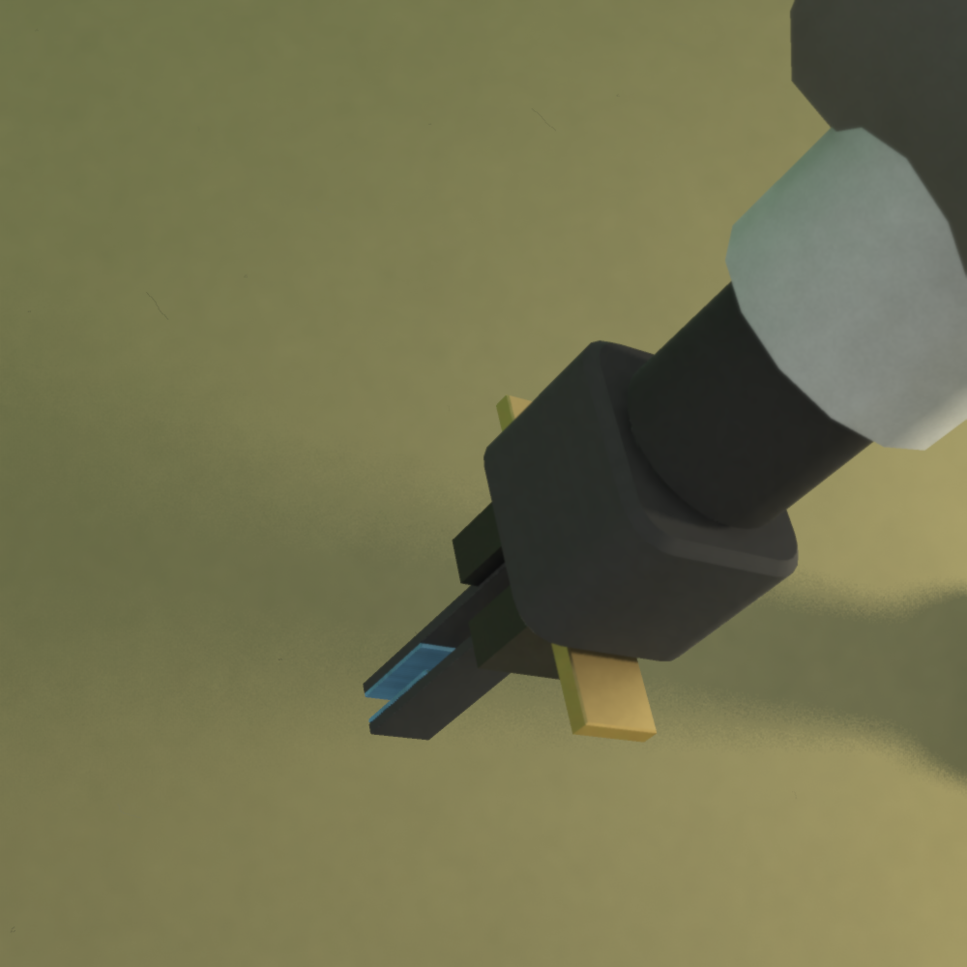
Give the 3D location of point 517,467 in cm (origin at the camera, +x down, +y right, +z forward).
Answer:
(-0.4, 0.8, 35.7)

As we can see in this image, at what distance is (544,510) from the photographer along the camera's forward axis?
1.131 ft

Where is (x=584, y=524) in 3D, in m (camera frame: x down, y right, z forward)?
(0.009, 0.022, 0.332)

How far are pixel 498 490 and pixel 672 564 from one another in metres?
0.055

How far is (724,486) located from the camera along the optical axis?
32.1 cm

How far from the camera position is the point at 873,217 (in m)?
0.273

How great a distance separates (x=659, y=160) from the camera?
1.011m

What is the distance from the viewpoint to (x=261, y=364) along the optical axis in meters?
0.904

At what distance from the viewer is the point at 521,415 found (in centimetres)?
36.2

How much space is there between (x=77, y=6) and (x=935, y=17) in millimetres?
972

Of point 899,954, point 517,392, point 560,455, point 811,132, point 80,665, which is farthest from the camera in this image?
point 811,132

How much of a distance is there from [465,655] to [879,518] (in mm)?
502

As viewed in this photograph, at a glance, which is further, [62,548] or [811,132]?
[811,132]

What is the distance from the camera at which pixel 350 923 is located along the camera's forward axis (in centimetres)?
70.3

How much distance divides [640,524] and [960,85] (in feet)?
0.371

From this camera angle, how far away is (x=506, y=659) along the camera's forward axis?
374 millimetres

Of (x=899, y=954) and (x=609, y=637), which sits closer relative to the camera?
(x=609, y=637)

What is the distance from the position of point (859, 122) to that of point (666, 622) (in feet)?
0.410

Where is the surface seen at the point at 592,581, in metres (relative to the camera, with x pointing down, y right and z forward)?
(0.022, 0.024, 0.332)

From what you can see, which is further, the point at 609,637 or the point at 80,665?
the point at 80,665

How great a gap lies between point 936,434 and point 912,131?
6.7cm

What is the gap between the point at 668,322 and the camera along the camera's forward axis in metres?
0.925

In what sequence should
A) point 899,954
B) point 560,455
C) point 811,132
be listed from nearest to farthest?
point 560,455, point 899,954, point 811,132
